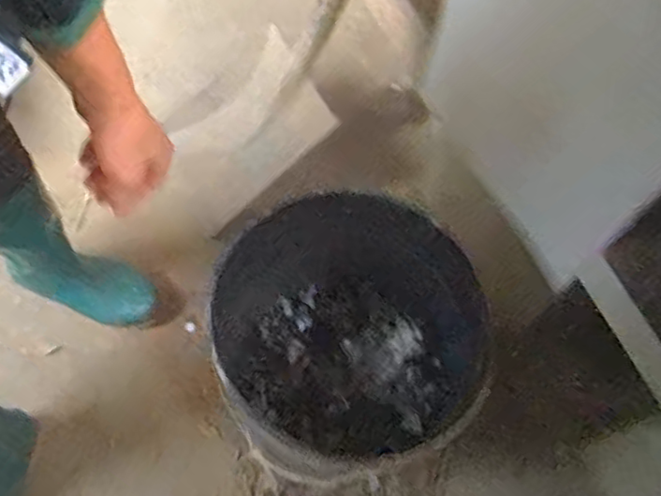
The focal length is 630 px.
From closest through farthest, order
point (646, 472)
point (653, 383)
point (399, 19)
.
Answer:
point (653, 383) → point (646, 472) → point (399, 19)

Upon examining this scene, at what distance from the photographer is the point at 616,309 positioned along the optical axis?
0.65 meters

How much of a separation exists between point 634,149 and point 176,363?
68.4 cm

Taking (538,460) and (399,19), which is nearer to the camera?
(538,460)

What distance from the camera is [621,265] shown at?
637mm

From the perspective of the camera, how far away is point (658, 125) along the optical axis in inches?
21.74

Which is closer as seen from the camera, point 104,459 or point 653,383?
point 653,383

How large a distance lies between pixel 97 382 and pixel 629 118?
0.78 metres

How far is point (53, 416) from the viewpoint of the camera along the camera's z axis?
2.975ft

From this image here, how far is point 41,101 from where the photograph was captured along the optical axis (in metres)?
1.02

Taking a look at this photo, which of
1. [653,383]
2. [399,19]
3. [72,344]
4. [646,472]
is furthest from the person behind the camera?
[399,19]

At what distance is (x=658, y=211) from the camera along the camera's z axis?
0.59m

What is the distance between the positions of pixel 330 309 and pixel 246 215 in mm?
234

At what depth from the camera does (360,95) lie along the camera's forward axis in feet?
3.83

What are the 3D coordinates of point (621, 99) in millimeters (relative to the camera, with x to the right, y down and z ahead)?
(268, -136, 583)

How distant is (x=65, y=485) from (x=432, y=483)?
0.50 m

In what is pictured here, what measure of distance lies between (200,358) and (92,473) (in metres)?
0.21

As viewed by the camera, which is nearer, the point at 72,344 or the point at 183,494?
the point at 183,494

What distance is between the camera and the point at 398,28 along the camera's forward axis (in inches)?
42.76

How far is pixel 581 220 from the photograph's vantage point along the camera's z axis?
0.67 m

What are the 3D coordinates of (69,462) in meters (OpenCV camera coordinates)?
(-0.363, 0.298, 0.877)

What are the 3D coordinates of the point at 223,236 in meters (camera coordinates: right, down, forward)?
(-0.174, -0.018, 1.025)

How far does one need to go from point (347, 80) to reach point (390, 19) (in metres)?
0.14
